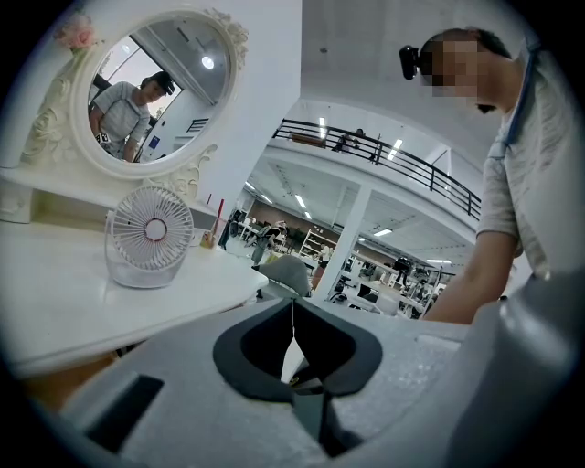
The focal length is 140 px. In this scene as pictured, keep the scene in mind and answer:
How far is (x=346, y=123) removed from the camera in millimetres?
3458

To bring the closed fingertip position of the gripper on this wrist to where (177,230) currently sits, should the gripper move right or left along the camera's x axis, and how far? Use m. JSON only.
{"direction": "left", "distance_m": 0.227}

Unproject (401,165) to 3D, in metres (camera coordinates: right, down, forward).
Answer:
(2.472, -1.506, 2.501)

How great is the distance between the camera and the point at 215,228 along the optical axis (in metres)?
0.548

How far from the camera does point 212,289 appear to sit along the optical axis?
30.9 centimetres

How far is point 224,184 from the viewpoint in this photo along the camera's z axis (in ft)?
2.151

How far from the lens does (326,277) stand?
2.381 meters

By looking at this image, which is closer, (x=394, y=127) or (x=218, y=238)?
(x=218, y=238)

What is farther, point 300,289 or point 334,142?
point 334,142

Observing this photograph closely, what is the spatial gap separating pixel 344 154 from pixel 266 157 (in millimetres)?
1773

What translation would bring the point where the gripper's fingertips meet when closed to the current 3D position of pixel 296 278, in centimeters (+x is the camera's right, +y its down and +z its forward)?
(2.4, 38.6, 115.1)

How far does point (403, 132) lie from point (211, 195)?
4972mm

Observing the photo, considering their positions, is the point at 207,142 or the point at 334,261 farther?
the point at 334,261

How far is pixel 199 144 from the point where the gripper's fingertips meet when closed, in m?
0.619

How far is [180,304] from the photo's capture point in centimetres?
20.0

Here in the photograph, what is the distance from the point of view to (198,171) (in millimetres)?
476

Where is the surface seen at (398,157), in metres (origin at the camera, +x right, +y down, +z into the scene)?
(2.473, -1.738, 2.541)

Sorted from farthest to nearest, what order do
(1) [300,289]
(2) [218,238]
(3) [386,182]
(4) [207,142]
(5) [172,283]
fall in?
(3) [386,182], (1) [300,289], (2) [218,238], (4) [207,142], (5) [172,283]

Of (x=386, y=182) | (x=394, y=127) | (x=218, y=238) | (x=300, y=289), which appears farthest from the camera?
(x=394, y=127)

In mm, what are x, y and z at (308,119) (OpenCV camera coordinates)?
(509, -3769, 3861)

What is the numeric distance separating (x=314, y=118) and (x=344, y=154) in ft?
7.506

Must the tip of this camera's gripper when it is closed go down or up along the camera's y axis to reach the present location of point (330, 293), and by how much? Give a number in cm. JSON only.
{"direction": "down", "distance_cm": 109.1}

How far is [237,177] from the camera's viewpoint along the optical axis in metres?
0.728

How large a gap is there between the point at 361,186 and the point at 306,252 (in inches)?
135.93

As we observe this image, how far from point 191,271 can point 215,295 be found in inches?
4.53

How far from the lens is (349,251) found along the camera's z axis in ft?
7.774

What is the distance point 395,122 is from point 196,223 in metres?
4.987
